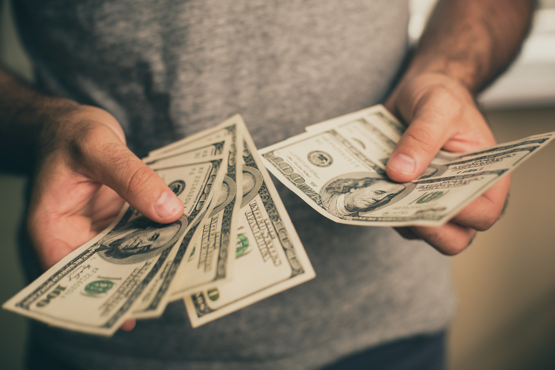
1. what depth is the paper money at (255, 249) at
19.1 centimetres
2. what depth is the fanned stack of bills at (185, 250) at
17.2 centimetres
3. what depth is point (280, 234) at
19.4 centimetres
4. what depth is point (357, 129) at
25.0 centimetres
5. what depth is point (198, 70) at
23.2 centimetres
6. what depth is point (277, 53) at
24.0 centimetres
